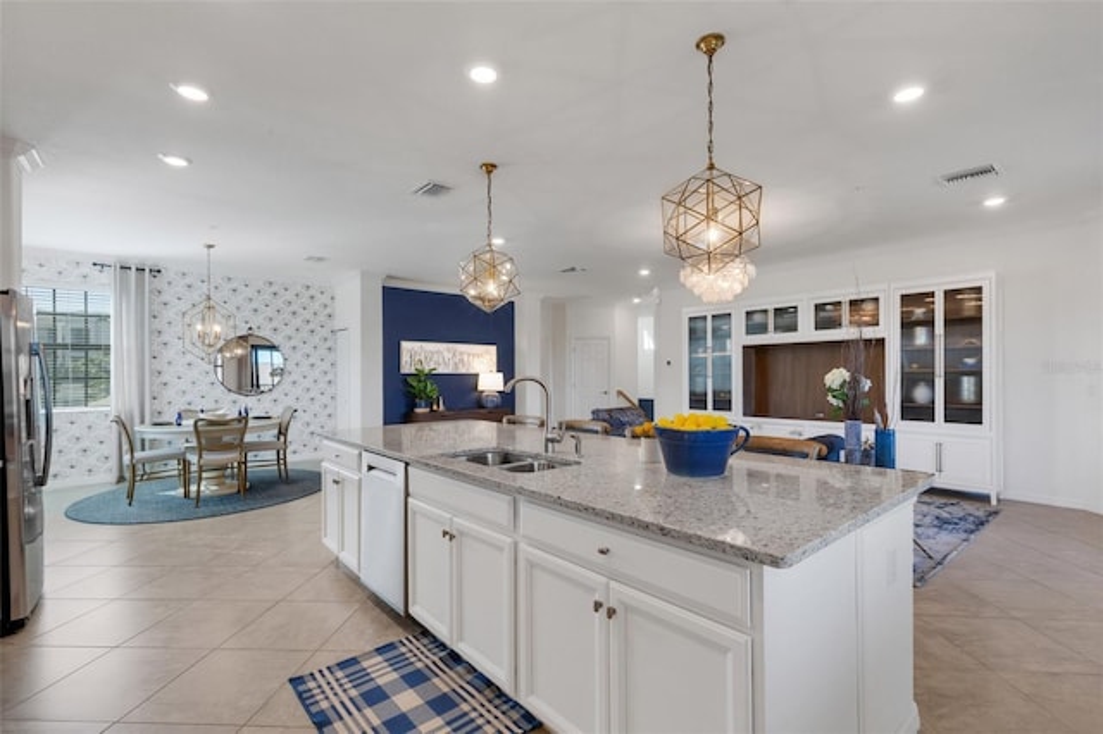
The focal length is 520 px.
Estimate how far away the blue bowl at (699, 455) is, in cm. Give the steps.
Edge pixels: (656, 439), (744, 439)
Physical span ≈ 32.1 cm
Apparent span = 744 - 656 = 88 px
Distance = focal length × physical span / apparent span = 520 × 32.1 / 88 = 189.7 cm
